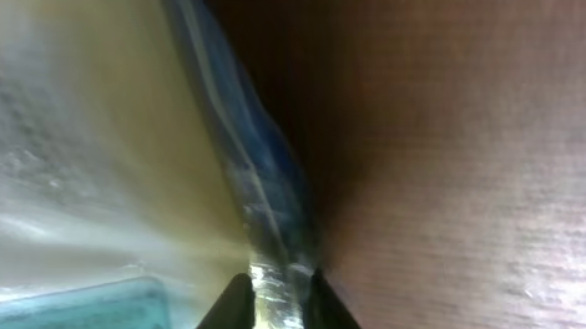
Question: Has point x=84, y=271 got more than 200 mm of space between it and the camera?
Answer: No

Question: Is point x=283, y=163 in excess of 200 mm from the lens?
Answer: No

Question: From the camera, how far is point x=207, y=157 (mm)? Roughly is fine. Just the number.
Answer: 90

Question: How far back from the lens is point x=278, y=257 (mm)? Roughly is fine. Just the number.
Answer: 97

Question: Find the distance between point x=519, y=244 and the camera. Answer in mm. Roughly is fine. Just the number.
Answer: 80

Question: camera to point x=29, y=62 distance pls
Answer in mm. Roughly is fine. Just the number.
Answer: 90

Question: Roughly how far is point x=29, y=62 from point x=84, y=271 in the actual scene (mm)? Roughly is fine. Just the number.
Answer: 59

